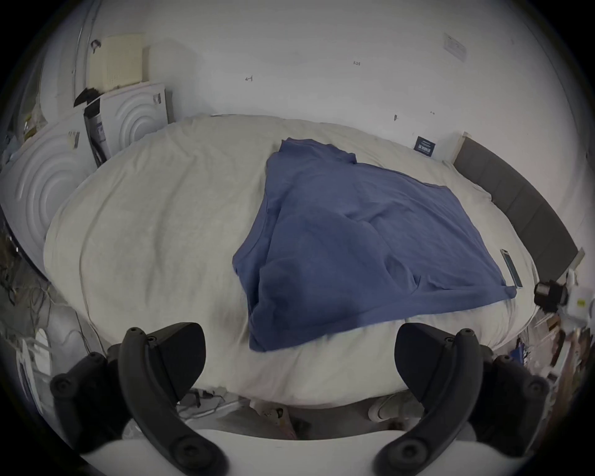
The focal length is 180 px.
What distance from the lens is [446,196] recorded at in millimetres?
457

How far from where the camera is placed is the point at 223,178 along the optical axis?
0.339 meters

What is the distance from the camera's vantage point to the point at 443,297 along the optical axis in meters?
0.195

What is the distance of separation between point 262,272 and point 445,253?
1.173 feet

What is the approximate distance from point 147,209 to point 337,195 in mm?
375

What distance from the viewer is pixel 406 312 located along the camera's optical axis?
0.601 feet

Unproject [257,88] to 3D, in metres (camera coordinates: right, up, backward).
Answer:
(-0.255, 0.956, -0.836)

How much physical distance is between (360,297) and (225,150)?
491 mm

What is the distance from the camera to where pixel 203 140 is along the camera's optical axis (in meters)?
0.495

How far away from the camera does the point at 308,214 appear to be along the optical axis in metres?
0.260

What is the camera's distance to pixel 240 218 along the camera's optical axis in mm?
267

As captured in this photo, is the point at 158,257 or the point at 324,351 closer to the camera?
the point at 324,351

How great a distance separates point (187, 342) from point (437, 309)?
291 mm

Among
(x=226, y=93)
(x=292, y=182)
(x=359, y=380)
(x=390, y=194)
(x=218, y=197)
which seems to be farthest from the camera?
(x=226, y=93)

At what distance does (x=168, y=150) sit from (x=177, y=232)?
0.422 m

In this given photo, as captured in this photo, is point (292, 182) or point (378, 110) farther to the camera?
point (378, 110)

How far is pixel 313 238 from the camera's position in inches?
9.08

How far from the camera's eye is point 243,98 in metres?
0.882

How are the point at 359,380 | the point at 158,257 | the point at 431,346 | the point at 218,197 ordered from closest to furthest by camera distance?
1. the point at 431,346
2. the point at 359,380
3. the point at 158,257
4. the point at 218,197

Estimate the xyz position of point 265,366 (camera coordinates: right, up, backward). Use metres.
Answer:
(-0.032, -0.127, -0.144)

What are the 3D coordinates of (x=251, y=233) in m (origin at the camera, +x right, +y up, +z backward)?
(-0.065, 0.007, -0.239)

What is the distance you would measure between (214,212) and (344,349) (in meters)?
0.273

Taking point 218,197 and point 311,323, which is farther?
point 218,197
